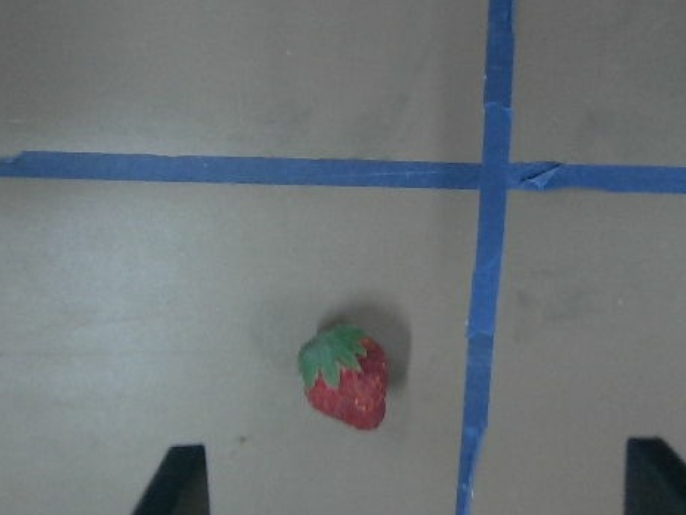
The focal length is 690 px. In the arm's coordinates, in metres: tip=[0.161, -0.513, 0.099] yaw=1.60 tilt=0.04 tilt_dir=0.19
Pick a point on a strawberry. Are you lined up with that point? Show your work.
Strawberry: at (343, 364)
Spot straight below the gripper: (392, 320)
Error right in the picture ≈ -0.018 m
Error up in the picture ≈ -0.006 m
Picture right, in the arm's axes = (cos(yaw), sin(yaw)) = (cos(1.60), sin(1.60)) = (-0.029, 1.000)
Picture up, in the arm's axes = (-sin(yaw), cos(yaw)) = (-1.000, -0.029)
Move = error right × picture right + error up × picture up = -0.018 × (-0.029, 1.000) + (-0.006) × (-1.000, -0.029) = (0.007, -0.018) m
New position = tip + move = (0.161, -0.513) + (0.007, -0.018) = (0.168, -0.531) m
Length of the move = √(0.007² + (-0.018)²) = 0.019 m
Lined up (within 0.02 m)? 0.019 < 0.02, so yes
